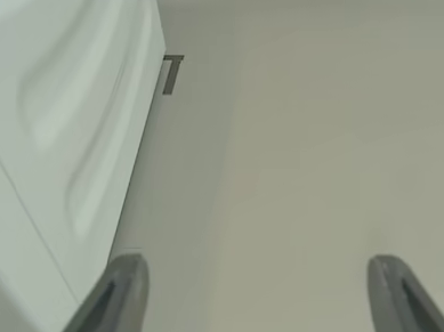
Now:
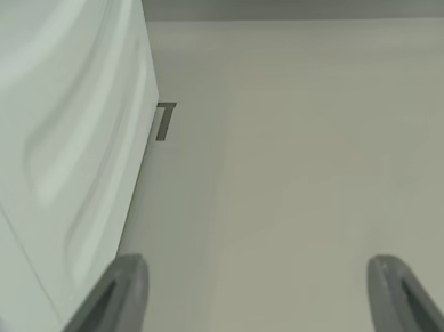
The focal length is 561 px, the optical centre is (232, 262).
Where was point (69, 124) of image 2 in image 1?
[67, 68]
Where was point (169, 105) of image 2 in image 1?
[176, 58]
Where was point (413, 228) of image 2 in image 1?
[432, 183]
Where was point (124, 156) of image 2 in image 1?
[129, 109]
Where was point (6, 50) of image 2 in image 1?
out of view
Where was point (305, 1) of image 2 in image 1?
out of view
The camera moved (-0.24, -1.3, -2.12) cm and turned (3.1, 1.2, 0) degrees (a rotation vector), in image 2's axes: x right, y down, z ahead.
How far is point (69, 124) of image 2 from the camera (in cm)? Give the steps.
Match in image 1: (67, 68)
Lens distortion: small
Corrected for the turn = (67, 68) rotated by (-3.1, -1.2, 0) degrees = (57, 100)
Disparity in y = 100 - 124 = -24 px
Pixels from centre = 100 - 262 = -162 px
Depth = (focal length · move down - pixels from centre · move ahead) / disparity = (561 · (-1.3) - (-162) · (-2.12)) / (-24) = (-729.3 - 343.44) / (-24) = -1072.74 / (-24) = 44.7 cm
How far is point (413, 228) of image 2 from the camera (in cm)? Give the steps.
Match in image 1: (432, 183)
Lens distortion: small
Corrected for the turn = (432, 183) rotated by (-3.1, -1.2, 0) degrees = (418, 214)
Disparity in y = 214 - 228 = -14 px
Pixels from centre = 214 - 262 = -48 px
Depth = (focal length · move down - pixels from centre · move ahead) / disparity = (561 · (-1.3) - (-48) · (-2.12)) / (-14) = (-729.3 - 101.76) / (-14) = -831.06 / (-14) = 59.4 cm
